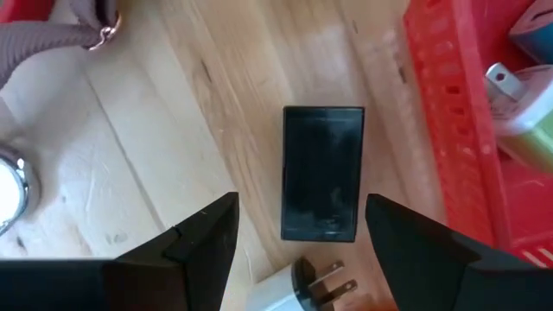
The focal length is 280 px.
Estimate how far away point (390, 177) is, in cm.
13.8
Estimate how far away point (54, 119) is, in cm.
13.7
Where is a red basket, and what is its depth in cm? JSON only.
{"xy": [498, 194], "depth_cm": 8.3}
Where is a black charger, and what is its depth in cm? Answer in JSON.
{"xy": [323, 129], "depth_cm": 11.9}
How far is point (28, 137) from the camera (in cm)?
13.9
